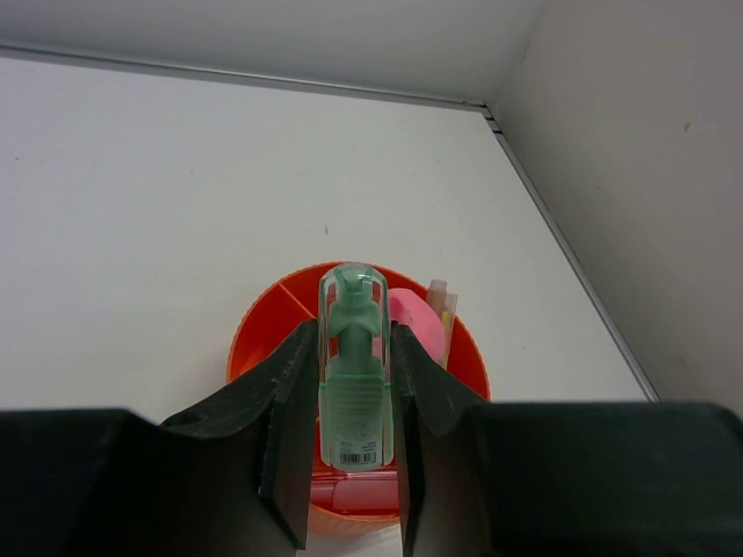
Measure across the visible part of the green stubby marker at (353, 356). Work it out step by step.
True size ≈ 6.2 cm
Edges: (351, 263), (357, 470)
Size in the image = sqrt((357 - 351)^2 + (470 - 263)^2) = 207 px
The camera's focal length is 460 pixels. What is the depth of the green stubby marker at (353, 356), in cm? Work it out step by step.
Depth = focal length * true size / size in the image = 460 * 6.2 / 207 = 13.8 cm
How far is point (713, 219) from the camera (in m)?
0.429
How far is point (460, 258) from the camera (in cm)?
45.9
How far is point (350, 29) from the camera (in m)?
0.562
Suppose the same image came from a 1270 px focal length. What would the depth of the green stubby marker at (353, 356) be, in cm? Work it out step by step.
Depth = focal length * true size / size in the image = 1270 * 6.2 / 207 = 38.0 cm
